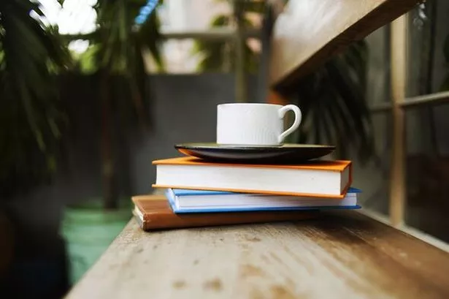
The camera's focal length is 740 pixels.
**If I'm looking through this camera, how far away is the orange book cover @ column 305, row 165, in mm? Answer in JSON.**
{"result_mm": 747}

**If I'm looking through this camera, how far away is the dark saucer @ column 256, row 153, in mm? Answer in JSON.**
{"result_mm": 755}

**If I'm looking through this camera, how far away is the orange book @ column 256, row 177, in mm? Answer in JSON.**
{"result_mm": 756}

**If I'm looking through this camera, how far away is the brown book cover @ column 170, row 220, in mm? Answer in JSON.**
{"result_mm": 763}

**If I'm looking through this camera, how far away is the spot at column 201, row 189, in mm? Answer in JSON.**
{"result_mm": 772}

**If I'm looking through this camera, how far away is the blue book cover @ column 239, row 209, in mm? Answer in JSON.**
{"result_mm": 778}

